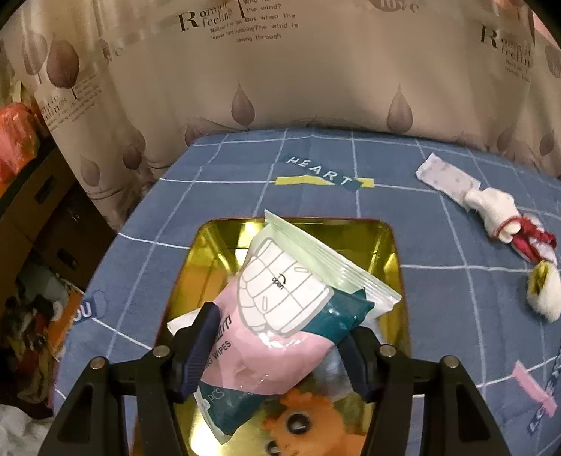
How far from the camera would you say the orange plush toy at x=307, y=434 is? roughly 9 cm
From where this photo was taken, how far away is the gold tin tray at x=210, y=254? roughly 22 cm
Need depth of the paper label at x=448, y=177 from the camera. roughly 26 cm
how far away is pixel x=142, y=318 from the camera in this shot roughly 20 cm
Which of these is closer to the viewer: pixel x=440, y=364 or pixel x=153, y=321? pixel x=440, y=364
